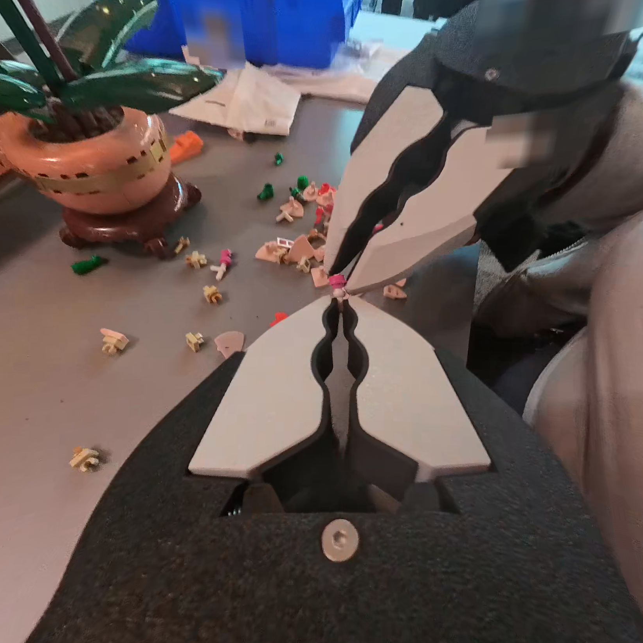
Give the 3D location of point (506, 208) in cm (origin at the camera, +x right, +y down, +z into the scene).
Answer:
(7.0, -4.2, 11.3)

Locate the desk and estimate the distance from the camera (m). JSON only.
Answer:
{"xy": [46, 352], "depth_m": 0.191}

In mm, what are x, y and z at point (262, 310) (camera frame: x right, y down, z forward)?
(-36, -8, 204)

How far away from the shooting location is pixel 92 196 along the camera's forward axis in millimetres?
184

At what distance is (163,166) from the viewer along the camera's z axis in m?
0.204

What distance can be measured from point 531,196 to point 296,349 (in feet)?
0.341

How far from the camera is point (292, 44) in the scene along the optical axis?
36.6 cm

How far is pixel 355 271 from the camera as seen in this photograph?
12.6cm

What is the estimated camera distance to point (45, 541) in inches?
5.62

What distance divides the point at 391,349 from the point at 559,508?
5.2cm

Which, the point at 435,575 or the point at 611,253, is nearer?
the point at 435,575

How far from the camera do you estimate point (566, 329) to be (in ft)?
0.893

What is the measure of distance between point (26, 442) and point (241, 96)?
1.051ft

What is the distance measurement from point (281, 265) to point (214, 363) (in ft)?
0.269

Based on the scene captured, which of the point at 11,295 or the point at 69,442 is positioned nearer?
the point at 69,442

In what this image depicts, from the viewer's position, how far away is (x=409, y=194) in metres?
0.149

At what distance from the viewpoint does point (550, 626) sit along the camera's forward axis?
3.9cm

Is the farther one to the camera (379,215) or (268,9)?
(268,9)
